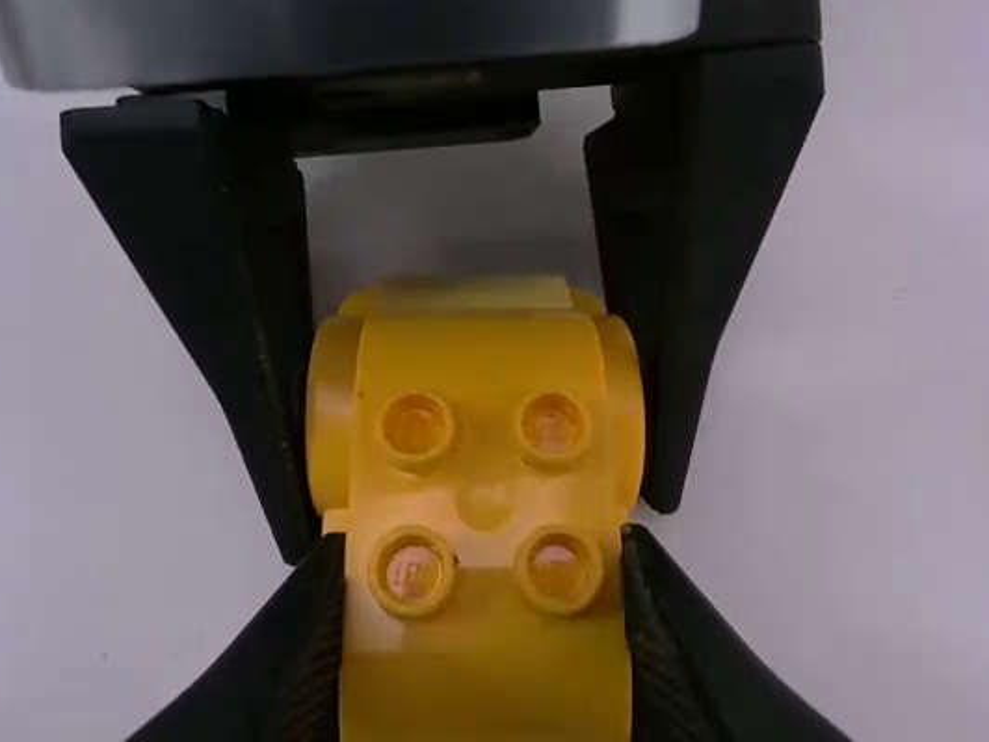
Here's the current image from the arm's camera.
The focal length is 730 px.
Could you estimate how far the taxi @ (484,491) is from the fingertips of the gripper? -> Looks like 0.6 inches.
